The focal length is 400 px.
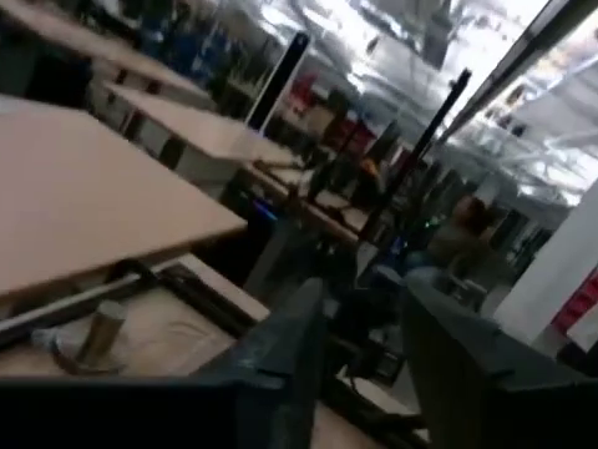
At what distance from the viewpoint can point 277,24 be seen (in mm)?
5189

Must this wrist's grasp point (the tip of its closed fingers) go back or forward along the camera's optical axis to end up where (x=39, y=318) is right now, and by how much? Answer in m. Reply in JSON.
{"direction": "forward", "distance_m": 0.481}

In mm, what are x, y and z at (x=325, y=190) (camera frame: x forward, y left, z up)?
(2955, -201, 250)

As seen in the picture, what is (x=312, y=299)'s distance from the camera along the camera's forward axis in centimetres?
9.0

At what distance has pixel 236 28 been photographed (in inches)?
197.18

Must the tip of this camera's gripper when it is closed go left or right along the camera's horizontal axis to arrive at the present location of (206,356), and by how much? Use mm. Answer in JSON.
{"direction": "left", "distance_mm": 180}

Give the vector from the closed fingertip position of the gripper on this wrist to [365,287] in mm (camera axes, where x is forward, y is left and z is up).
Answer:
(537, -90, -82)

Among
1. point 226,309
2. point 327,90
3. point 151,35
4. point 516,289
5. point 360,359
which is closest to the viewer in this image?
point 360,359

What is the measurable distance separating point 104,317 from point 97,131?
1102 millimetres

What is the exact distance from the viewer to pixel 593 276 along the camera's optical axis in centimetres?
400.1

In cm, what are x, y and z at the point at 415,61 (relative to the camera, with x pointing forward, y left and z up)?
(505.3, -149.2, 207.8)

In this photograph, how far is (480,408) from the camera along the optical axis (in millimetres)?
60

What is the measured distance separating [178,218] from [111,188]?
0.613 ft

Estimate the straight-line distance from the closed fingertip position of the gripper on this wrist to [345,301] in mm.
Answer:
537

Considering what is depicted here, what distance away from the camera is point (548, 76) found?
4125 mm

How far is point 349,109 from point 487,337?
539.8 centimetres

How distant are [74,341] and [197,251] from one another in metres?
0.589

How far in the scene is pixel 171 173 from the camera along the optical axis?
1.483m

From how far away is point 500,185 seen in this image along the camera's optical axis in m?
4.995

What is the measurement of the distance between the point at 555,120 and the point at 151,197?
16.601 feet

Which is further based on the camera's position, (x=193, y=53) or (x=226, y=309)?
(x=193, y=53)

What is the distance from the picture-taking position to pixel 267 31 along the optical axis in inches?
202.12

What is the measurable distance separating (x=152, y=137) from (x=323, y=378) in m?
2.090

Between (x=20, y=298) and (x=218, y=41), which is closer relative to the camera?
(x=20, y=298)

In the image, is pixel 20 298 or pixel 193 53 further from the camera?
pixel 193 53

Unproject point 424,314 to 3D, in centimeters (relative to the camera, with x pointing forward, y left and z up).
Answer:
(8.2, -2.6, -1.9)

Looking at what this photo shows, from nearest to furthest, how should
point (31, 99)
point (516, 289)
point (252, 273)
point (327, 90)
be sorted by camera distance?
point (252, 273) → point (31, 99) → point (516, 289) → point (327, 90)
